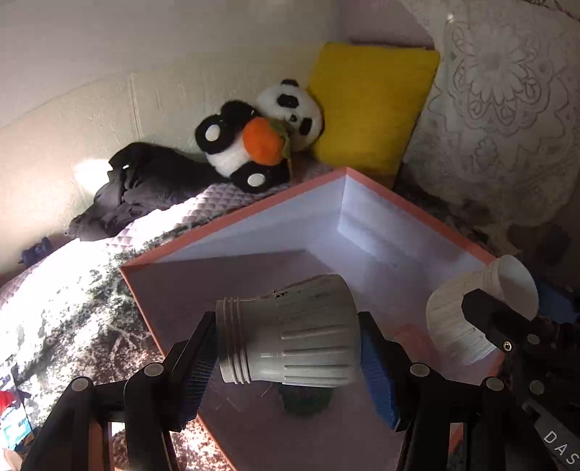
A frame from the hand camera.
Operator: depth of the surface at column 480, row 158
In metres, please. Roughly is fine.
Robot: ~0.41 metres
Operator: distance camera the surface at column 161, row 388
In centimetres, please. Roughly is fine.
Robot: ~6 centimetres
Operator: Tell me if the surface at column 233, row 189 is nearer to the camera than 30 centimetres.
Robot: no
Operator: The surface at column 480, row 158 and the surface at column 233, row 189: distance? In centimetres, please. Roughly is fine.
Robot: ~53 centimetres
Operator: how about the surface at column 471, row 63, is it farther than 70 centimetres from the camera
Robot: no
